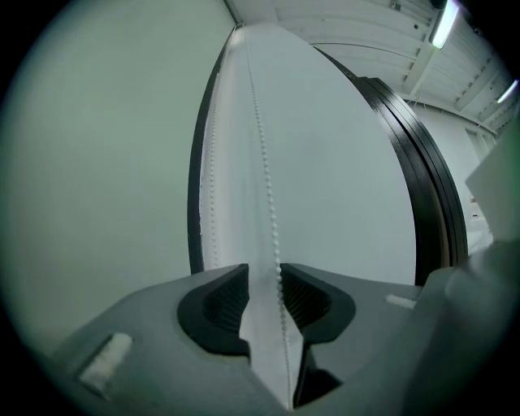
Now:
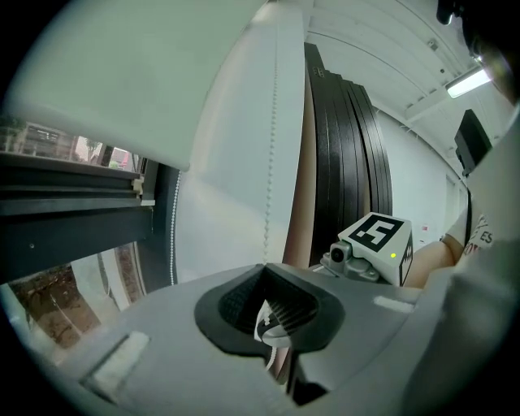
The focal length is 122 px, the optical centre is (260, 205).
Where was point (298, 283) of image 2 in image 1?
on the gripper
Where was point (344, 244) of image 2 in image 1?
moved
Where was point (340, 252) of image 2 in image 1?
moved
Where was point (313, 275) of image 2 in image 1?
on the gripper
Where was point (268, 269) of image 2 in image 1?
on the gripper
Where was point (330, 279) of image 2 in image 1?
on the gripper
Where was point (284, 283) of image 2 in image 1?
on the gripper
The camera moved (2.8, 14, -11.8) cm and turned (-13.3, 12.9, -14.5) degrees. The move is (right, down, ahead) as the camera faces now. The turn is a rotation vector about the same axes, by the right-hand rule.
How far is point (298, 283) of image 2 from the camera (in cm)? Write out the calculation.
In image 1: it moves with the camera, so can't triangulate
Depth ≈ 6.9 cm
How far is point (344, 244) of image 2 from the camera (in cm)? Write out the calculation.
In image 1: it moved, so can't triangulate
Depth ≈ 13.1 cm
